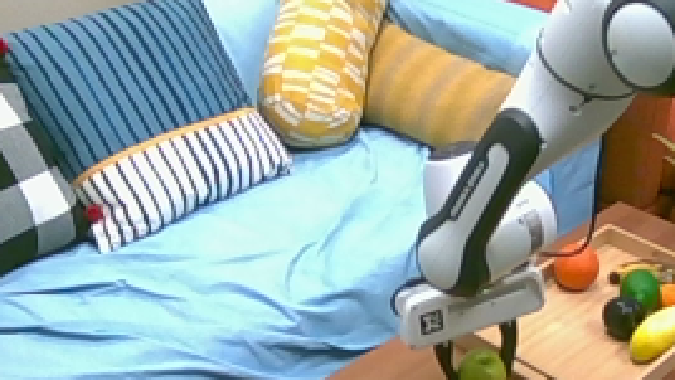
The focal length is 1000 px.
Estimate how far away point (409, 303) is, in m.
1.264
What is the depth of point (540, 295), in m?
1.323
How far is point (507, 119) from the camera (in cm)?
98.8
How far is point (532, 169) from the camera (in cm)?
100.4
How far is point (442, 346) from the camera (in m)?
1.316
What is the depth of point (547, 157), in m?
0.997
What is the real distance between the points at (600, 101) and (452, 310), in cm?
41.0
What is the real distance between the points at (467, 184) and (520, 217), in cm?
11.0
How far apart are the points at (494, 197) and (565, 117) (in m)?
0.112
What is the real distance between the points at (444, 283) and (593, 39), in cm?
32.3
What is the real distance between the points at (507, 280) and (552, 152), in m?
0.314
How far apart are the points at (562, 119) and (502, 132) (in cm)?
6.1
